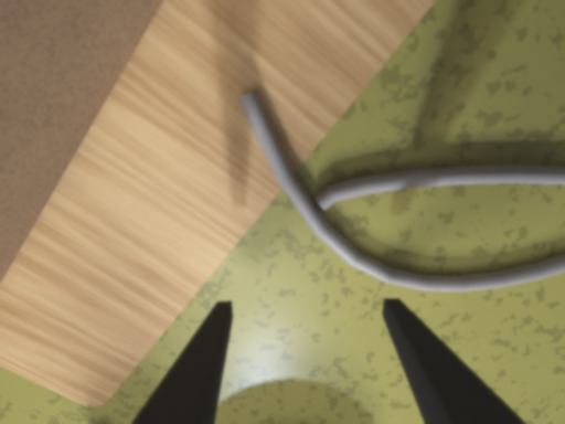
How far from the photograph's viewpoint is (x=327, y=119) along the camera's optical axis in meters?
0.101

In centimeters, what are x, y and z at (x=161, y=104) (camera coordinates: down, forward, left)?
(-3.4, 10.1, 3.9)

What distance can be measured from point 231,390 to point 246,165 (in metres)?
0.111

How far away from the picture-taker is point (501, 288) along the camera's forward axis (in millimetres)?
124

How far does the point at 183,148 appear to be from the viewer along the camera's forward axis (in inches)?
4.18

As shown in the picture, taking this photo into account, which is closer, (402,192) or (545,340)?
(402,192)

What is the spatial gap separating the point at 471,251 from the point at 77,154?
145 millimetres

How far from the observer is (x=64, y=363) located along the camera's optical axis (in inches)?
5.83

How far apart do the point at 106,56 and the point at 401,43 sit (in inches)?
3.23

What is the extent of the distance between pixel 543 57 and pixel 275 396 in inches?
6.59

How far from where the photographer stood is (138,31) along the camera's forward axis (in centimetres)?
8.9

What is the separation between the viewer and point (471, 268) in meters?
0.121

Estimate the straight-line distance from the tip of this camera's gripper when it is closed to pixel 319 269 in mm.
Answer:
21

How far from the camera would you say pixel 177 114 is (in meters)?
0.102

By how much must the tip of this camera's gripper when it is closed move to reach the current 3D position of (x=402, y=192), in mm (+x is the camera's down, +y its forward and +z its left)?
(-39, 4, -33)

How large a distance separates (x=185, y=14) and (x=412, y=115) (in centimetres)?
7.4

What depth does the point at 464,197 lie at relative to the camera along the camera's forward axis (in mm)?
110

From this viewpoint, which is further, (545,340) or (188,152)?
(545,340)

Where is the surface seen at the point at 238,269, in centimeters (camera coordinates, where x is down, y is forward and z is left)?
(2.3, 12.5, 1.7)

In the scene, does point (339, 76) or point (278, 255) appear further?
point (278, 255)

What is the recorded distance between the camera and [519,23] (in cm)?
9.0

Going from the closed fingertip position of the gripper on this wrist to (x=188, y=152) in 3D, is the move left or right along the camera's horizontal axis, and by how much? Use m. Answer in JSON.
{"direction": "left", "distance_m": 0.040}

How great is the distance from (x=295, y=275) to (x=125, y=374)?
9.8 centimetres

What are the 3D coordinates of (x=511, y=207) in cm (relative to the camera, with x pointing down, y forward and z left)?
(-0.2, 11.1, -8.0)

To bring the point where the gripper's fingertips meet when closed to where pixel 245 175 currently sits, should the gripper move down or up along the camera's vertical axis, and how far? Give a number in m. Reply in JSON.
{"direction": "up", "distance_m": 0.045}
